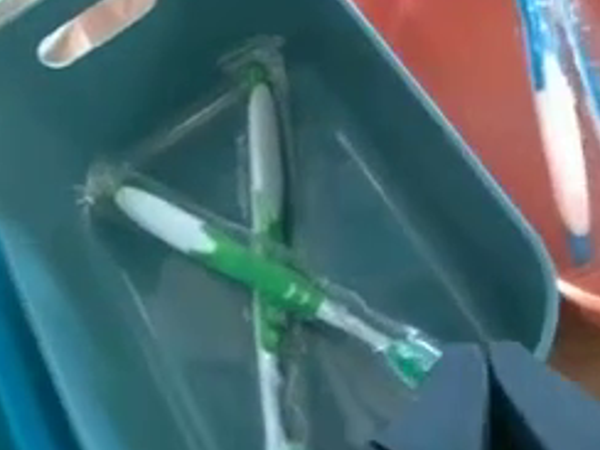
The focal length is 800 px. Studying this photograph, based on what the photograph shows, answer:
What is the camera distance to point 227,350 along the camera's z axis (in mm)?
292

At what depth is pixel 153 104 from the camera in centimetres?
33.0

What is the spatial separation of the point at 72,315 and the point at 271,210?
0.079 metres

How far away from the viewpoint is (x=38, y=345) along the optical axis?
0.885 feet

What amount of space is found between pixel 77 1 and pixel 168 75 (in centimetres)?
4.7

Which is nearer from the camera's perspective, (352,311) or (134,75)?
(352,311)

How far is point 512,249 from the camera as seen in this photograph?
0.217m

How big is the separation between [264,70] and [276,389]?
130 millimetres

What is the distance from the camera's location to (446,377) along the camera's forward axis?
90 millimetres

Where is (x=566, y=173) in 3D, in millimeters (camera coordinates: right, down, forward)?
(89, -17, 257)

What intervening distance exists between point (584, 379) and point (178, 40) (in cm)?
19.5

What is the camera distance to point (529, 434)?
7.7 cm

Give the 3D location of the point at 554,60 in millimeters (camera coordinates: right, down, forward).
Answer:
(85, -55, 256)

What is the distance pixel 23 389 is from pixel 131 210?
0.092 metres

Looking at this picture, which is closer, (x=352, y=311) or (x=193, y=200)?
(x=352, y=311)

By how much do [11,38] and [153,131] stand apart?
6.6cm

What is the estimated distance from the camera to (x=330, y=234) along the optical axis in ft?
0.983

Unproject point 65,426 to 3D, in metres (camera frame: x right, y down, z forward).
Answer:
(-0.071, 0.062, 0.257)

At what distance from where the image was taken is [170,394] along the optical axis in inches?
11.53

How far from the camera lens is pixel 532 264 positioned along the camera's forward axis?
0.662 feet
